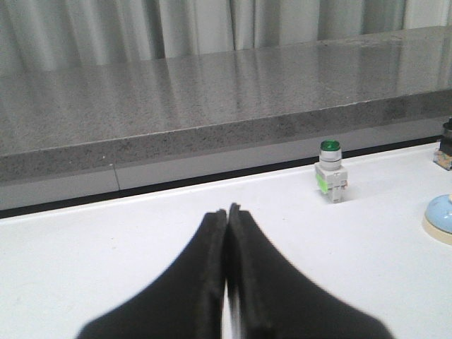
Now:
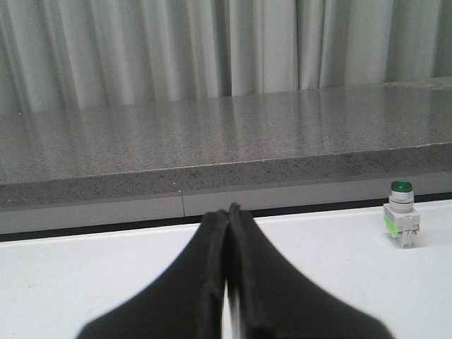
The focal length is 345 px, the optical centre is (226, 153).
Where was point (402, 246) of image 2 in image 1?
[333, 201]
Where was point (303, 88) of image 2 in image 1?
[238, 48]
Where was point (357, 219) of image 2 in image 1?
[292, 179]
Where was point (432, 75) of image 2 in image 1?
[360, 32]
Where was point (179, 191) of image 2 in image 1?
[111, 165]
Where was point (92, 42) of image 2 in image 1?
out of view
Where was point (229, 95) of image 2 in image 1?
[162, 57]
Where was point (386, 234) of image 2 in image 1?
[318, 191]
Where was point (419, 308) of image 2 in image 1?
[347, 259]
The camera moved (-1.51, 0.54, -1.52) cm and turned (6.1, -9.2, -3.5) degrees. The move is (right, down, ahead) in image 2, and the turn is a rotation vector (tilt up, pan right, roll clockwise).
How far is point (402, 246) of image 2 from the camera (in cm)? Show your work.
Match in image 1: (333, 201)
Lens distortion: small
Without the rotation = (333, 201) rotated by (-6.1, 9.2, 3.5) degrees = (396, 253)
Disparity in y = 253 - 246 = 7 px, too small to triangulate
Estimated depth ≈ 43.7 cm
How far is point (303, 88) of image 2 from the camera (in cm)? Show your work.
Match in image 1: (238, 48)
Lens distortion: small
Without the rotation = (238, 48) rotated by (-6.1, 9.2, 3.5) degrees = (299, 88)
Disparity in x = 299 - 303 = -4 px, too small to triangulate
Estimated depth ≈ 113.0 cm
